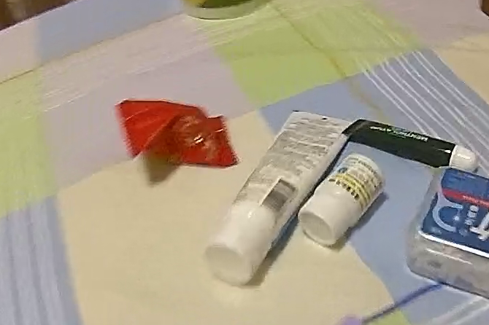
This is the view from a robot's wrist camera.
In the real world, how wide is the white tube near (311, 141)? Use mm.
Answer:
30 millimetres
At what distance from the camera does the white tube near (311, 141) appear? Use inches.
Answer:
12.8 inches
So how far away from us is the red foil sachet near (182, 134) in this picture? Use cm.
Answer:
31.7 centimetres
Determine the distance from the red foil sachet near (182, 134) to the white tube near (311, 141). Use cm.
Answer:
7.7 centimetres
